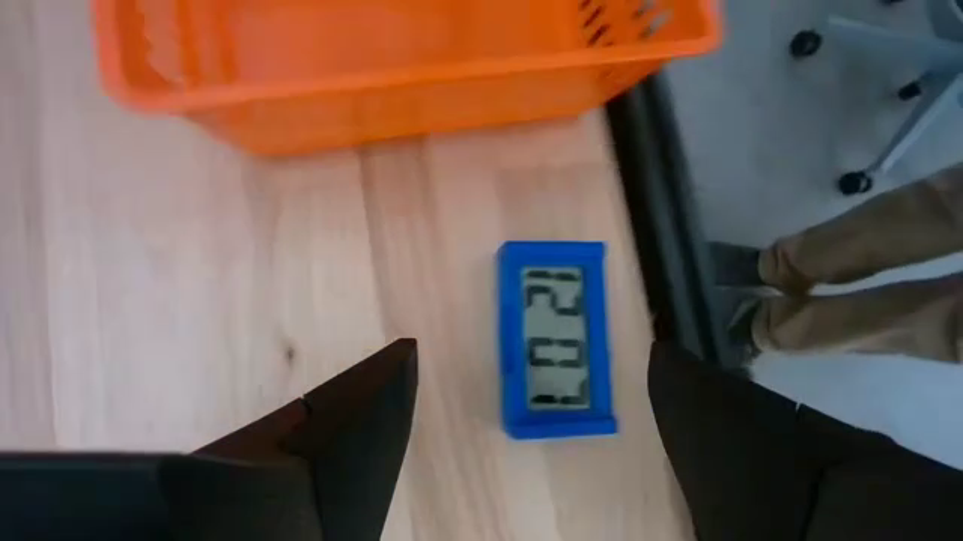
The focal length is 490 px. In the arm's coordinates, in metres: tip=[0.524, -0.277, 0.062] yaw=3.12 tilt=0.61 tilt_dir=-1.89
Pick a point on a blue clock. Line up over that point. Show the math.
Blue clock: at (557, 337)
Going straight down, the gripper lands at: (478, 371)
Offset right in the image ≈ 0.024 m
Offset up in the image ≈ 0.012 m
Image right, in the arm's axes = (cos(yaw), sin(yaw)) = (cos(3.12), sin(3.12)) = (-1.000, 0.022)
Image up, in the arm's axes = (-sin(yaw), cos(yaw)) = (-0.022, -1.000)
Move = offset right · image right + offset up · image up = 0.024 · (-1.000, 0.022) + 0.012 · (-0.022, -1.000) = (-0.024, -0.011) m
Target = tip + move = (0.524, -0.277) + (-0.024, -0.011) = (0.500, -0.288) m
Distance to move = √((-0.024)² + (-0.011)²) = 0.026 m
Already lined up (within 0.02 m)? 0.026 ≥ 0.02, so no
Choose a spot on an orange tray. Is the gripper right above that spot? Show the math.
Orange tray: at (376, 75)
Going straight down, the gripper lands at: (478, 371)
Offset right in the image ≈ -0.038 m
Offset up in the image ≈ 0.070 m
Image right, in the arm's axes = (cos(yaw), sin(yaw)) = (cos(3.12), sin(3.12)) = (-1.000, 0.022)
Image up, in the arm's axes = (-sin(yaw), cos(yaw)) = (-0.022, -1.000)
Move = offset right · image right + offset up · image up = -0.038 · (-1.000, 0.022) + 0.070 · (-0.022, -1.000) = (0.036, -0.071) m
Target = tip + move = (0.524, -0.277) + (0.036, -0.071) = (0.560, -0.348) m
Distance to move = √(0.036² + (-0.071)²) = 0.080 m
Lined up (within 0.02 m)? 0.080 ≥ 0.02, so no
